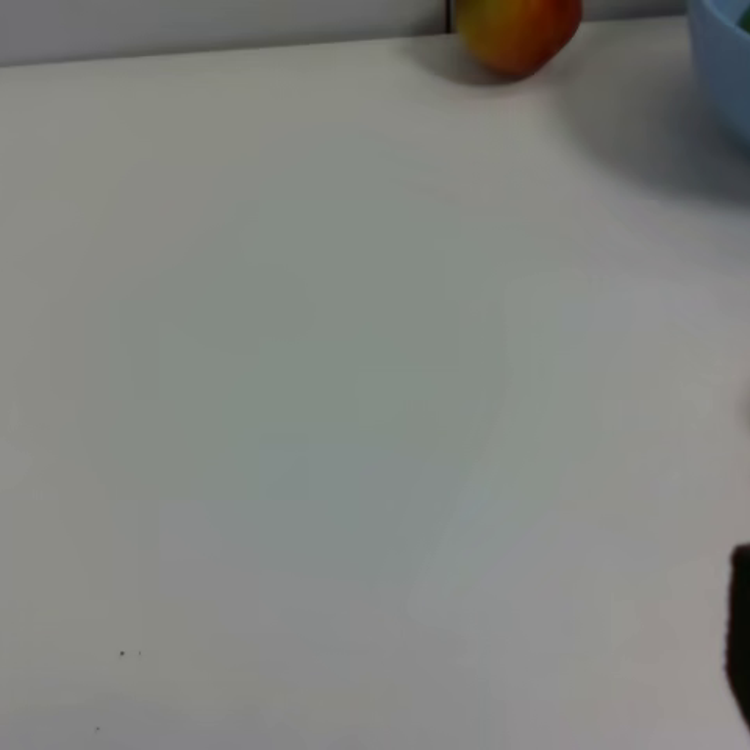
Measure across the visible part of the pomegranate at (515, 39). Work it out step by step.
Physical size ≈ 6.3 cm
Opposite edges: (461, 39), (569, 39)
Size in the image = 569 - 461 = 108 px
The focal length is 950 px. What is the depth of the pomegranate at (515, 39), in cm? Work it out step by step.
Depth = focal length · physical size / size in the image = 950 · 6.3 / 108 = 55.4 cm
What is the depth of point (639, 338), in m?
0.444
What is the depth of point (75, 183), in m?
0.546
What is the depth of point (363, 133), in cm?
56.2
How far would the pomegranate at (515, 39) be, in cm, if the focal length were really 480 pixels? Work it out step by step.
Depth = focal length · physical size / size in the image = 480 · 6.3 / 108 = 28.0 cm
